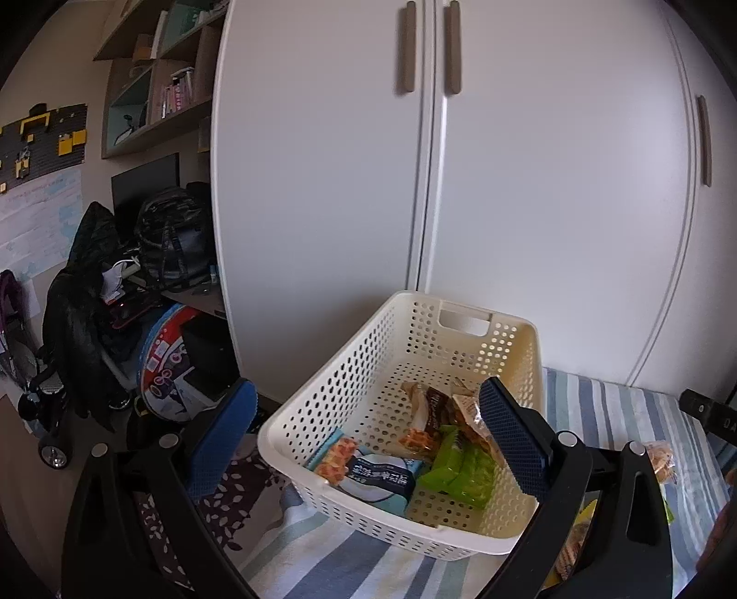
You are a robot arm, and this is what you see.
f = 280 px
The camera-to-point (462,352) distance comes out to 371 mm.
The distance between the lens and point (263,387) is 701 mm.
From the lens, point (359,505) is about 129 mm away.
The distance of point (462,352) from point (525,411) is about 305 mm.
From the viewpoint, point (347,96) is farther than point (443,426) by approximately 87 mm.
